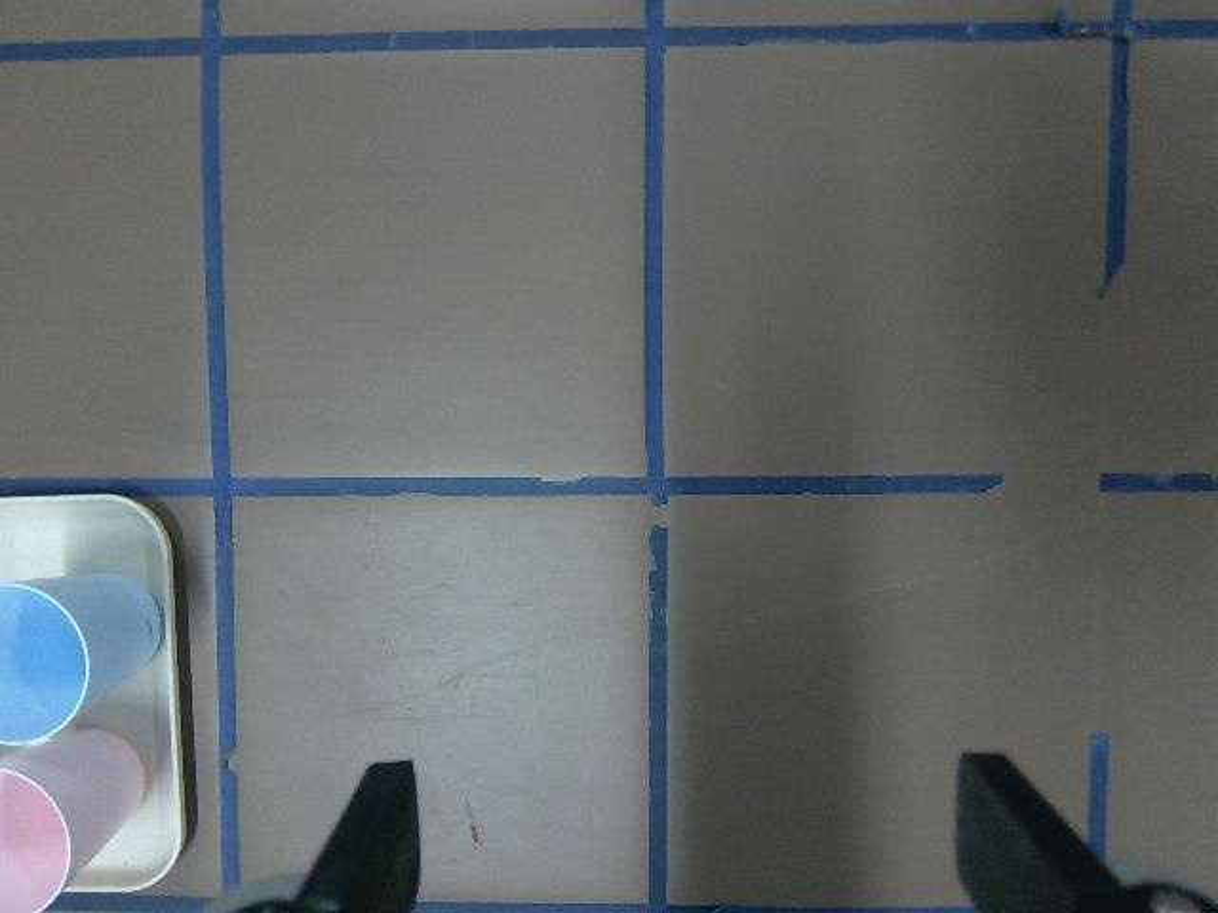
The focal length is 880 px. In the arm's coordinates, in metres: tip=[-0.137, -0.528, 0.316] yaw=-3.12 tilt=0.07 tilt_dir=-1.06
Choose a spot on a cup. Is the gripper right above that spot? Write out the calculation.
Cup: at (69, 790)
Where the gripper would land: (657, 538)
Error right in the picture: about -0.292 m
Error up in the picture: about -0.114 m
Picture right, in the arm's axes = (cos(yaw), sin(yaw)) = (cos(-3.12), sin(-3.12)) = (-1.000, -0.022)
Picture up, in the arm's axes = (-sin(yaw), cos(yaw)) = (0.022, -1.000)
Move = error right * picture right + error up * picture up = -0.292 * (-1.000, -0.022) + (-0.114) * (0.022, -1.000) = (0.289, 0.120) m
Target = tip + move = (-0.137, -0.528) + (0.289, 0.120) = (0.152, -0.408) m
Distance to move = sqrt(0.289^2 + 0.120^2) = 0.313 m
Lined up (within 0.02 m)? 0.313 >= 0.02, so no
